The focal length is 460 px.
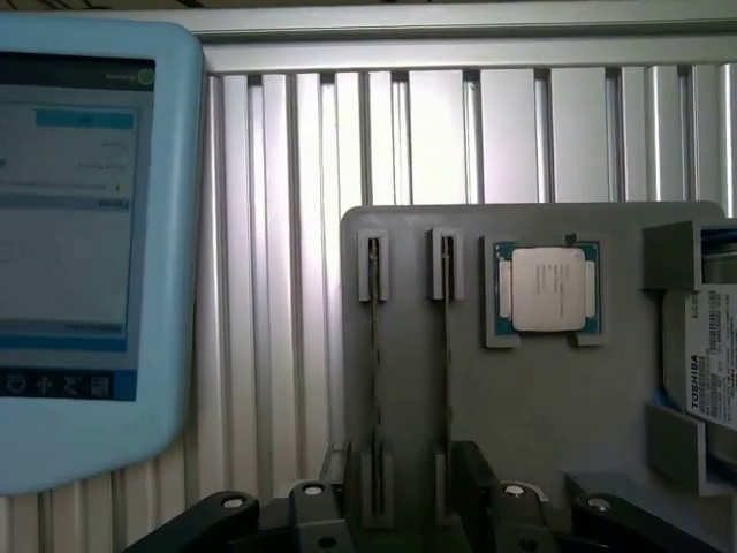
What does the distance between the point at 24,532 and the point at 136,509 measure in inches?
2.44

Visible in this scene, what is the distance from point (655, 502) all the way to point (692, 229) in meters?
0.148

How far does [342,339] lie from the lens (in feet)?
0.805

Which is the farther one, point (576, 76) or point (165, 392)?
point (576, 76)

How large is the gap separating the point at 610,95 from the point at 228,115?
215 millimetres

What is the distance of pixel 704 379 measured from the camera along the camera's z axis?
0.676 feet

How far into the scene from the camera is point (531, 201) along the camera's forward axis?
0.816 feet

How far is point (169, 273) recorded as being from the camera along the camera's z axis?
21.4 centimetres

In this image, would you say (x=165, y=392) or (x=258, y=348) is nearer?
(x=165, y=392)

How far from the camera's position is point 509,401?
241 millimetres

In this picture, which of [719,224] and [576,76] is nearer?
[719,224]

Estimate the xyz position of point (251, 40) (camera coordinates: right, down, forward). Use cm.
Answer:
(-6.6, -13.7, 25.6)

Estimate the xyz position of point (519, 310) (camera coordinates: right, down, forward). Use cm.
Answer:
(7.7, 1.4, 22.9)

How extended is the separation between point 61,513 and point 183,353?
0.414ft

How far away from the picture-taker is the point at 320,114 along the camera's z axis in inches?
9.90

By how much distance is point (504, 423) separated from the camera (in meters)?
0.241

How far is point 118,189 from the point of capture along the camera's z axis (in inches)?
8.54

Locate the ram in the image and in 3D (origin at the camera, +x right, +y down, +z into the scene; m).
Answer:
(375, 347), at (0.004, 0.032, 0.222)

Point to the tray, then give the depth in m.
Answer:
(542, 415), 0.241 m
